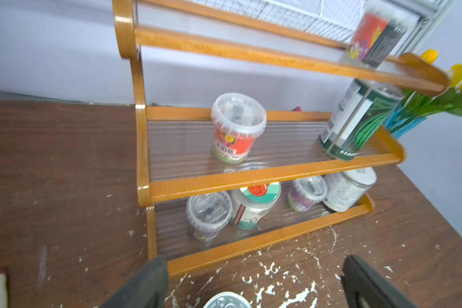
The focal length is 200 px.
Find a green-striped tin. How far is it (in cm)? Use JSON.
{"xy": [370, 102], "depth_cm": 27.9}
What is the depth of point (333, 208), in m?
0.441
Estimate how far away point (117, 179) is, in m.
0.366
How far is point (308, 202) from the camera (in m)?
0.386
